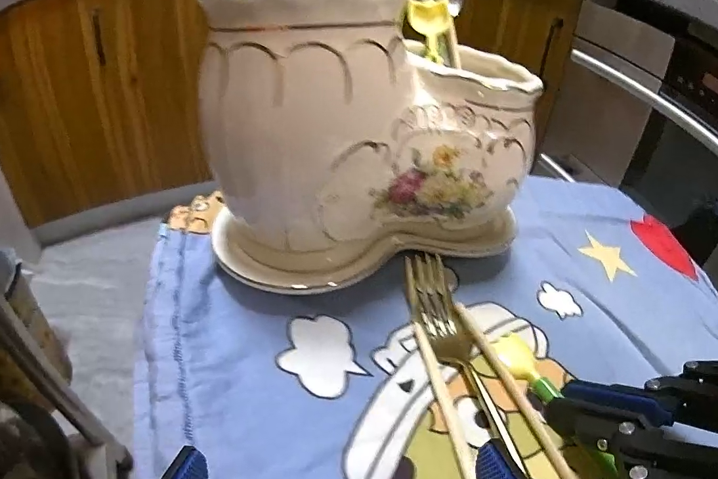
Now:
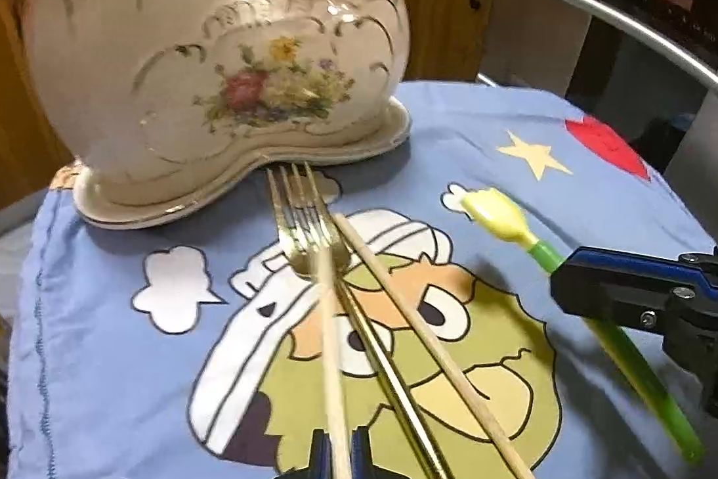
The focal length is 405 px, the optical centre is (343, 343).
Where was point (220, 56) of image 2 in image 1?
[398, 156]
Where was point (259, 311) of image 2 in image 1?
[400, 385]
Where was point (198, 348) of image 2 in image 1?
[348, 413]
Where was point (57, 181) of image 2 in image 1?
[177, 221]
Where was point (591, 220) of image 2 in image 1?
[651, 320]
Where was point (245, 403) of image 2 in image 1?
[393, 465]
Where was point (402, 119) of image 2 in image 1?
[512, 223]
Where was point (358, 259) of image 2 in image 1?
[477, 348]
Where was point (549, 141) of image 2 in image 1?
[619, 243]
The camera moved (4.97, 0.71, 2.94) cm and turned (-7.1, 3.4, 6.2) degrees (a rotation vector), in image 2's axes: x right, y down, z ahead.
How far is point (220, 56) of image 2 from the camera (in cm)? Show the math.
In image 1: (398, 156)
Lens distortion: too large to triangulate
Estimated depth ≈ 11.6 cm
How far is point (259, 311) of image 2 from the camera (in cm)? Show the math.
In image 1: (400, 385)
Lens distortion: small
With the camera's turn undone = (400, 385) rotated by (7.1, -3.4, -6.2) degrees = (377, 330)
Disparity in x = 377 − 259 = 118 px
Pixels from centre = 377 − 343 = 34 px
Depth = (focal length × move right − pixels from centre × move ahead) / disparity = (405 × 4.97 − 34 × 2.94) / 118 = (2012.85 − 99.96) / 118 = 1912.89 / 118 = 16.2 cm
